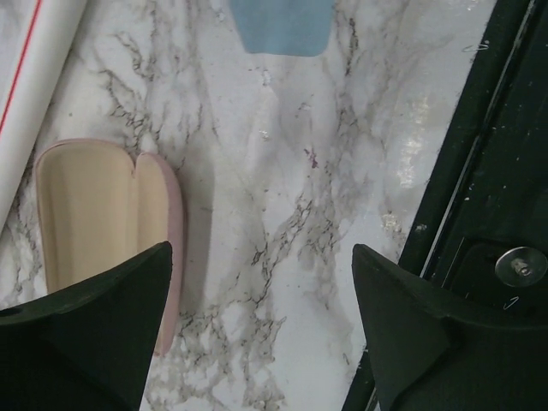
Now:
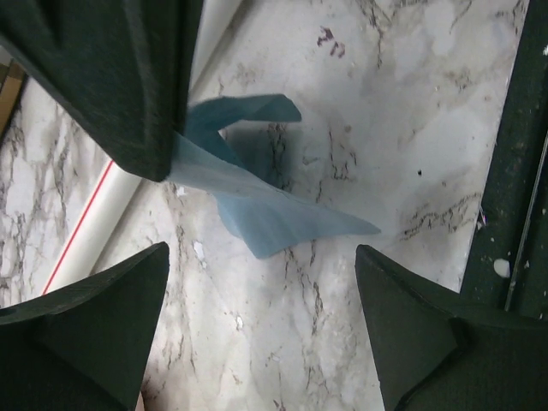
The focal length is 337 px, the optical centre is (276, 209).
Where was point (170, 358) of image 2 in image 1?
[188, 131]
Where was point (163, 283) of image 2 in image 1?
on the gripper
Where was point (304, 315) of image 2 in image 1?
[338, 57]
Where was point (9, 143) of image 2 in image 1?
out of view
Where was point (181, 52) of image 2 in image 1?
moved
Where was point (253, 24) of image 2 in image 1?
out of view
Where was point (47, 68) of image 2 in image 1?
moved
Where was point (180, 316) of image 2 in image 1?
[195, 83]
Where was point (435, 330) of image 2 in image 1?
on the gripper
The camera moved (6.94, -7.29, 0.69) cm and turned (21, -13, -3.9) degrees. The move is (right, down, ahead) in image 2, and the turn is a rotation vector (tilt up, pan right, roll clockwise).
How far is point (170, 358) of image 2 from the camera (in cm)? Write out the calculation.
Match in image 1: (188, 131)
Lens distortion: small
With the camera's turn undone = (188, 131) rotated by (-21, 13, 3.9) degrees = (269, 254)
Disparity in y = 254 - 358 = -104 px
Pixels from centre = 254 - 209 = 45 px
Depth = (focal length * move down - pixels from centre * move ahead) / disparity = (337 * (-7.29) - 45 * 0.69) / (-104) = (-2456.73 - 31.05) / (-104) = -2487.78 / (-104) = 23.9 cm
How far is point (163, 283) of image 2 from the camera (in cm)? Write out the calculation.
Match in image 1: it moves with the camera, so can't triangulate
Depth by eye ≈ 14.1 cm
